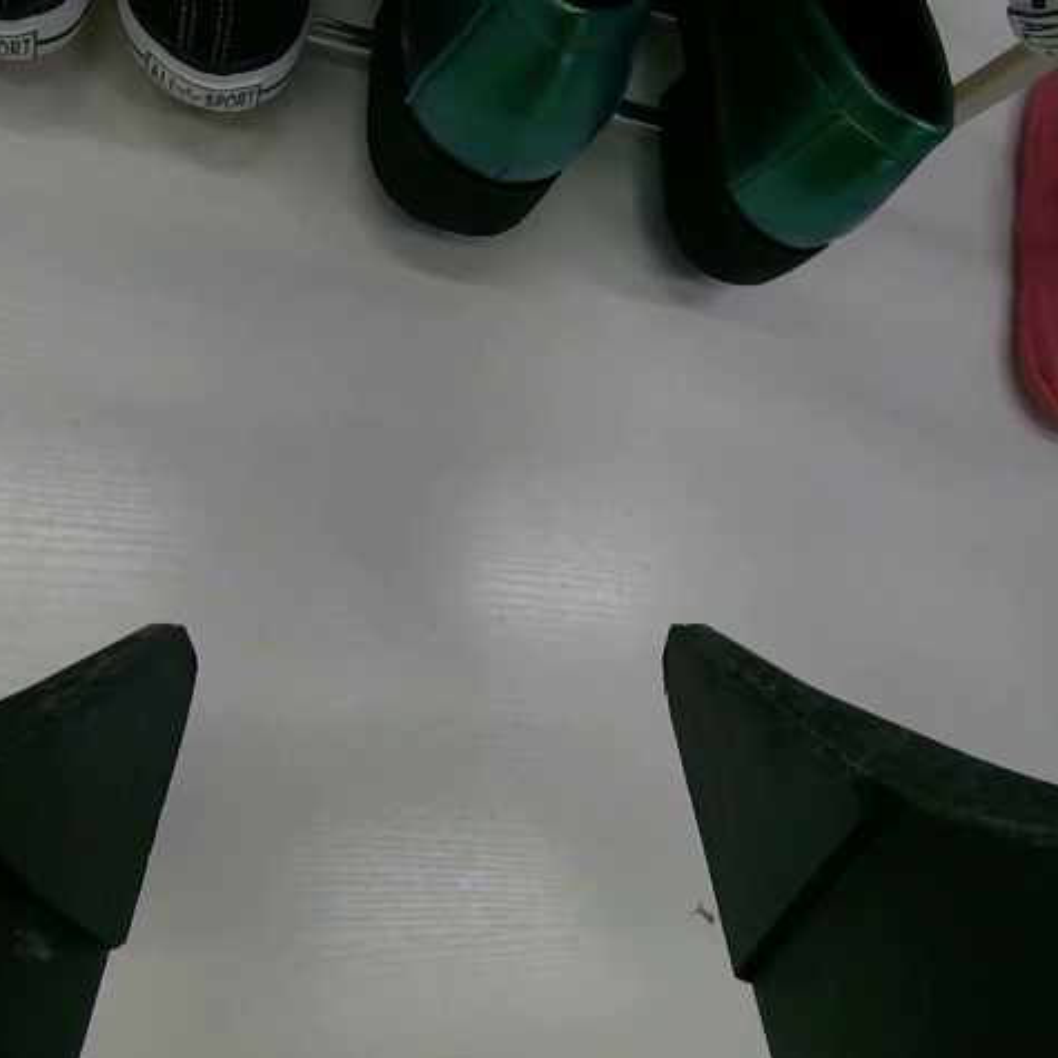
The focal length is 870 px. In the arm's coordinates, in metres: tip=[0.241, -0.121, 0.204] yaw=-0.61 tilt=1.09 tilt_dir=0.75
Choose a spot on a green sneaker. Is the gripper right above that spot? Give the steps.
Green sneaker: at (491, 90)
Where the gripper would land: (256, 667)
Error right in the picture ~ 0.051 m
Error up in the picture ~ 0.180 m
Picture right, in the arm's axes = (cos(yaw), sin(yaw)) = (cos(-0.61), sin(-0.61)) = (0.820, -0.573)
Picture up, in the arm's axes = (-sin(yaw), cos(yaw)) = (0.573, 0.820)
Move = error right * picture right + error up * picture up = 0.051 * (0.820, -0.573) + 0.180 * (0.573, 0.820) = (0.145, 0.118) m
Target = tip + move = (0.241, -0.121) + (0.145, 0.118) = (0.386, -0.003) m
Distance to move = sqrt(0.145**2 + 0.118**2) = 0.187 m
Lined up (within 0.02 m)? 0.187 >= 0.02, so no
